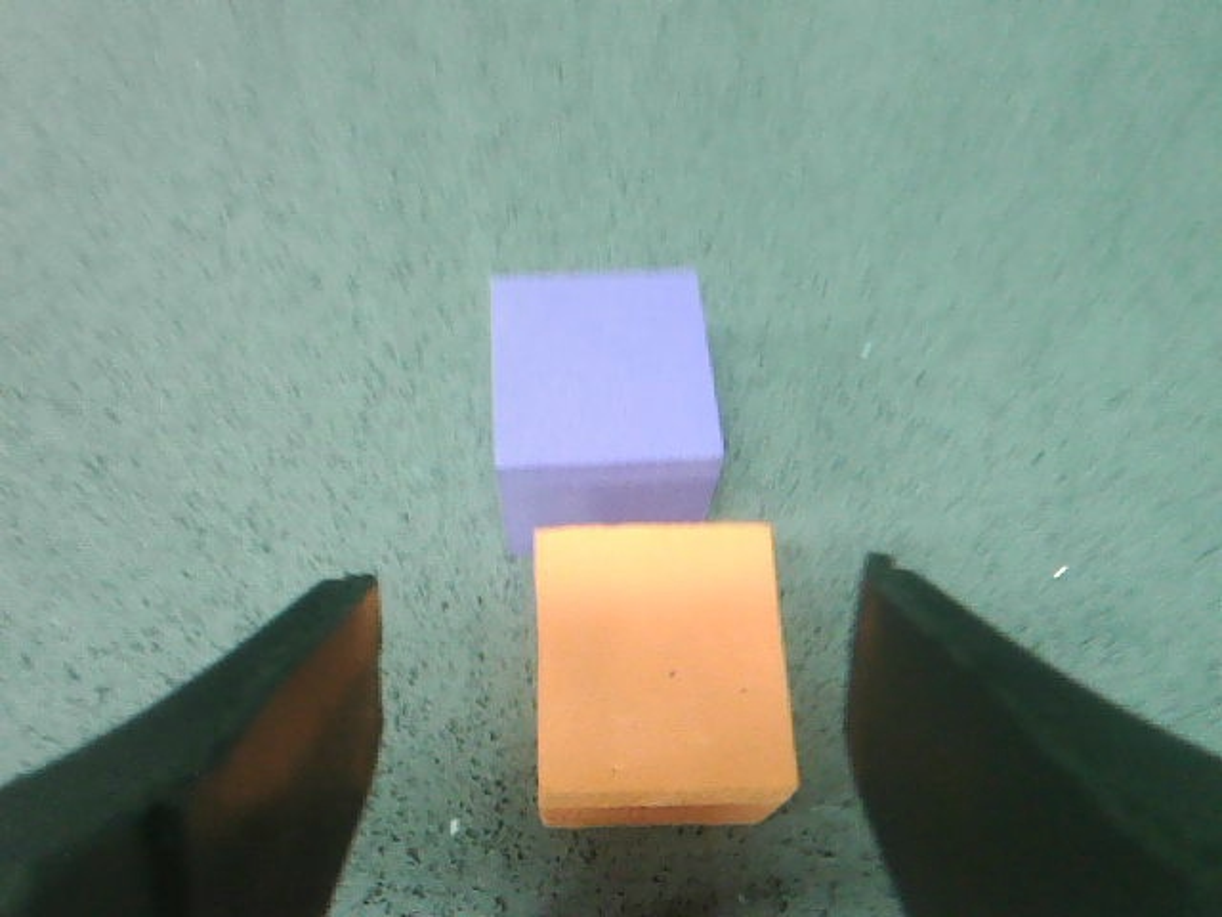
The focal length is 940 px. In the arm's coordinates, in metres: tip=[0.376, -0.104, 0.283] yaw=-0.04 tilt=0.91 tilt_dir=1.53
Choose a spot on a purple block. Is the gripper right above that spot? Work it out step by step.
Purple block: at (604, 400)
Spot straight below the gripper: (583, 833)
Error right in the picture ≈ 0.002 m
Error up in the picture ≈ 0.103 m
Picture right, in the arm's axes = (cos(yaw), sin(yaw)) = (cos(-0.04), sin(-0.04)) = (0.999, -0.040)
Picture up, in the arm's axes = (-sin(yaw), cos(yaw)) = (0.040, 0.999)
Move = error right · picture right + error up · picture up = 0.002 · (0.999, -0.040) + 0.103 · (0.040, 0.999) = (0.006, 0.103) m
Target = tip + move = (0.376, -0.104) + (0.006, 0.103) = (0.382, -0.001) m
Distance to move = √(0.006² + 0.103²) = 0.103 m
Lined up (within 0.02 m)? 0.103 ≥ 0.02, so no
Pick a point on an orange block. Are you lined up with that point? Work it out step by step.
Orange block: at (663, 686)
Spot straight below the gripper: (583, 833)
Error right in the picture ≈ 0.017 m
Error up in the picture ≈ 0.029 m
Picture right, in the arm's axes = (cos(yaw), sin(yaw)) = (cos(-0.04), sin(-0.04)) = (0.999, -0.040)
Picture up, in the arm's axes = (-sin(yaw), cos(yaw)) = (0.040, 0.999)
Move = error right · picture right + error up · picture up = 0.017 · (0.999, -0.040) + 0.029 · (0.040, 0.999) = (0.018, 0.028) m
Target = tip + move = (0.376, -0.104) + (0.018, 0.028) = (0.394, -0.076) m
Distance to move = √(0.018² + 0.028²) = 0.033 m
Lined up (within 0.02 m)? 0.033 ≥ 0.02, so no
